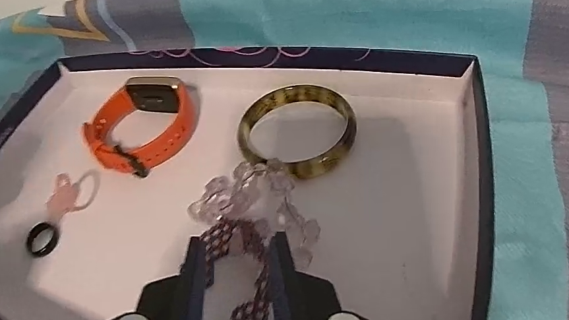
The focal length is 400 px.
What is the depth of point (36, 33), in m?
0.396
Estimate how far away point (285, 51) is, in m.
0.219
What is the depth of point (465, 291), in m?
0.125
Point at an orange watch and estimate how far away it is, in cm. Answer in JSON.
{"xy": [142, 93], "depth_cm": 24.7}
